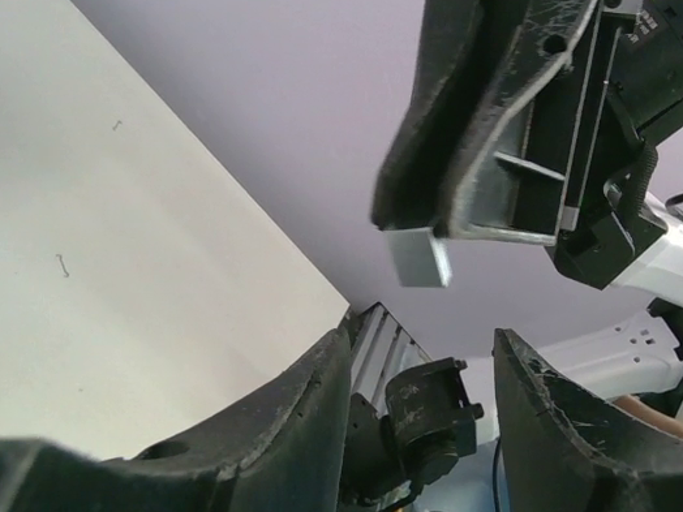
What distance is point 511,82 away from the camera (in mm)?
157

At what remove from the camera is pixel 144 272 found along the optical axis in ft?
1.688

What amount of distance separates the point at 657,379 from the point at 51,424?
452 millimetres

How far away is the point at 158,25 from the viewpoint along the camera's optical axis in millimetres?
748

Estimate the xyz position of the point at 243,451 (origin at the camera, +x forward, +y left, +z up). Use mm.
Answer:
(73, 12, -25)

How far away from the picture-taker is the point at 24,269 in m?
0.432

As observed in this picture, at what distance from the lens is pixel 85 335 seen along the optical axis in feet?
1.419

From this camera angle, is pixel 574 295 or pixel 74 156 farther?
pixel 574 295

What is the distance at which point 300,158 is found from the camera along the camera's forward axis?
2.505 feet

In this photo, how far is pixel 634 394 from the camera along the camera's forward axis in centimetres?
47.0

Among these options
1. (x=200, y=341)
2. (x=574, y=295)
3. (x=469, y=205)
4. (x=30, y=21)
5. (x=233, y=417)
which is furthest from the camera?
(x=574, y=295)

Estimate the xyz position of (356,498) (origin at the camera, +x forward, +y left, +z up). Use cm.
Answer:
(48.9, -1.4, -21.3)

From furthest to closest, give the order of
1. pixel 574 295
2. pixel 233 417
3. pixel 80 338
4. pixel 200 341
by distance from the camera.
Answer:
pixel 574 295, pixel 200 341, pixel 80 338, pixel 233 417

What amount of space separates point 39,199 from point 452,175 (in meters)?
0.436

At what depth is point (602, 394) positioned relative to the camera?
452 mm

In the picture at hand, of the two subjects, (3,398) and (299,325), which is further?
(299,325)

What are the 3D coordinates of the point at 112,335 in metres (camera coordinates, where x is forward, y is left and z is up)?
(0.450, 0.168, -0.060)

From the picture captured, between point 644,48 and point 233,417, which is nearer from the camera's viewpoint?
point 233,417

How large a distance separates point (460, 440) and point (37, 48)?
549 millimetres

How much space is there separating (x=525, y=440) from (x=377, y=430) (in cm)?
41.4

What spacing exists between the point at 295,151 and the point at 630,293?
490 mm

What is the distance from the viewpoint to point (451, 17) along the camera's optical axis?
0.182 meters

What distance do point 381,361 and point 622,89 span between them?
1.710ft
